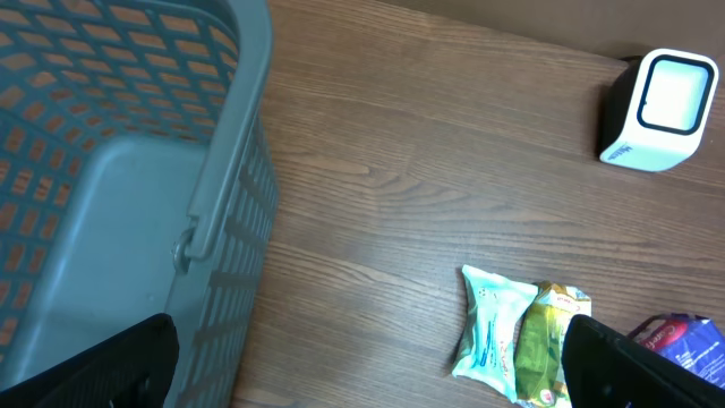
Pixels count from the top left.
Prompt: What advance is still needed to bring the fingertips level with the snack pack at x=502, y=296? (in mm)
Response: about 258 millimetres

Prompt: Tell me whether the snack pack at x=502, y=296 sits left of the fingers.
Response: no

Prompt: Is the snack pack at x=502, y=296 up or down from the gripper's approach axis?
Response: down

